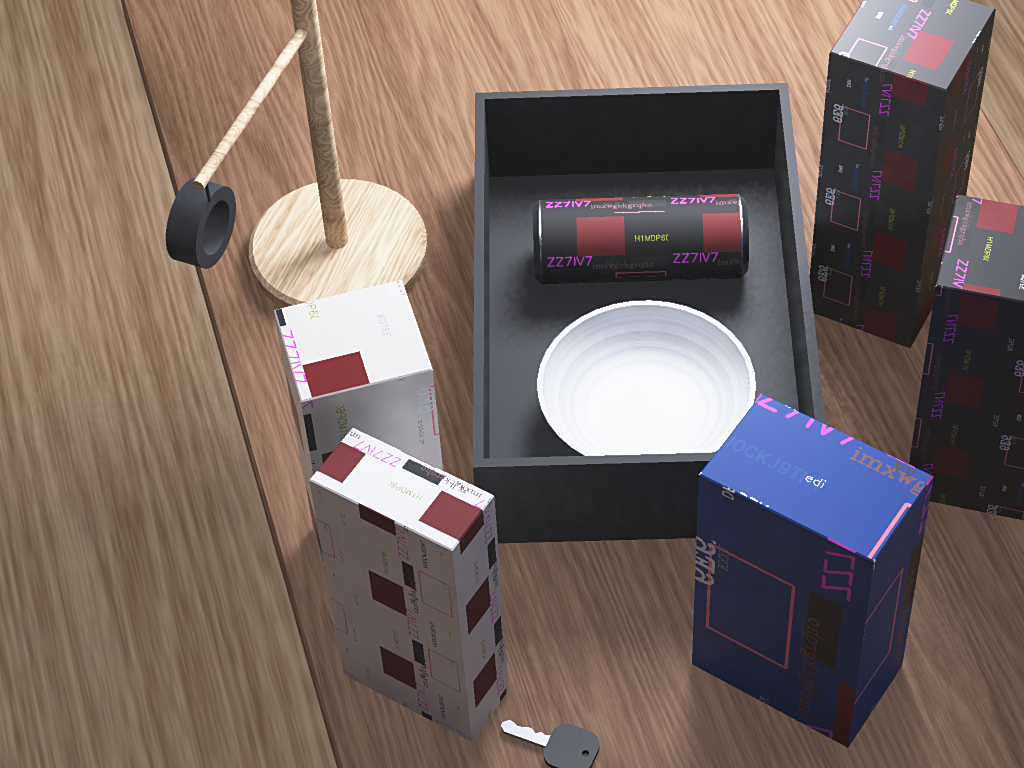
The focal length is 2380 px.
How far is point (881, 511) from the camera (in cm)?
117.9
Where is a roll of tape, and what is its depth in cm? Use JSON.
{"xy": [200, 224], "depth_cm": 131.7}
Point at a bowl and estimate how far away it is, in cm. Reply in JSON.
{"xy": [645, 381], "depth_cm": 145.8}
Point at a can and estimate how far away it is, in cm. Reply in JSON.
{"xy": [640, 239], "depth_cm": 147.5}
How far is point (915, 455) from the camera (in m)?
1.371
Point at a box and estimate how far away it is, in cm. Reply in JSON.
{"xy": [806, 567], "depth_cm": 119.9}
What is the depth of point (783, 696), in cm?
130.2
